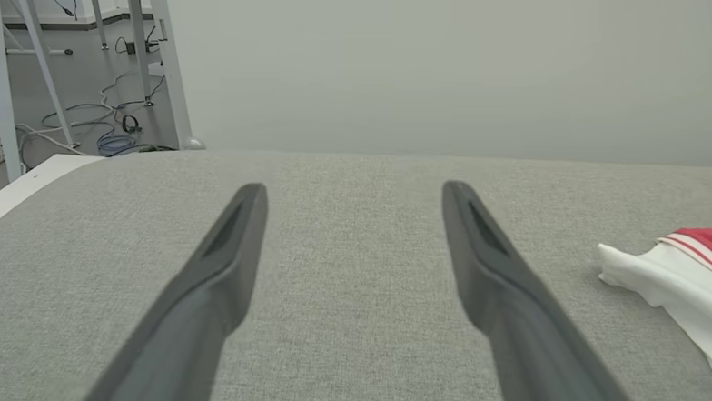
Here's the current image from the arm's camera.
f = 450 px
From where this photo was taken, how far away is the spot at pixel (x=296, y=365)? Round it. 25 cm
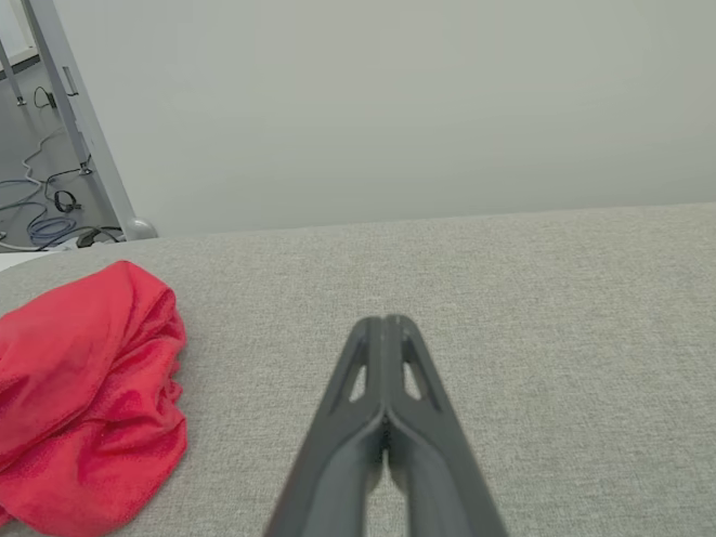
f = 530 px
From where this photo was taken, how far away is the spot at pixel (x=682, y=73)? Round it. 57 cm
